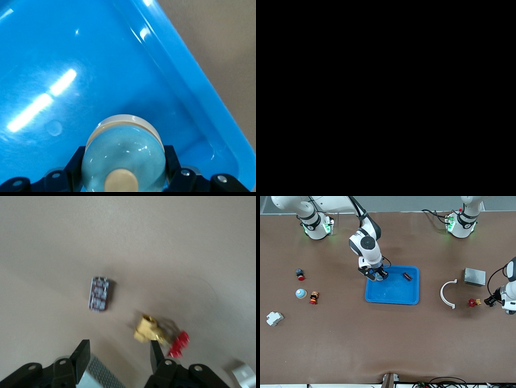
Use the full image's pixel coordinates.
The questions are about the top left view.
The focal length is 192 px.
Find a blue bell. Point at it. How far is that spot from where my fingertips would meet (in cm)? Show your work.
Where the fingertips would meet: at (125, 153), depth ≈ 16.4 cm
Blue bell: at (123, 154), depth ≈ 11.5 cm
Forward = object depth - fingertip depth = 11.5 - 16.4 = -4.9 cm
Right of the fingertips ≈ 0.2 cm
Down from the fingertips ≈ -1.7 cm
Straight-line distance = √(forward² + right² + down²) = √((-4.9)² + 0.2² + (-1.7)²) = 5.2 cm
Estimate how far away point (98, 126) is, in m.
0.142
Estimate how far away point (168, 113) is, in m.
0.168
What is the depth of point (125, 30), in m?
0.159
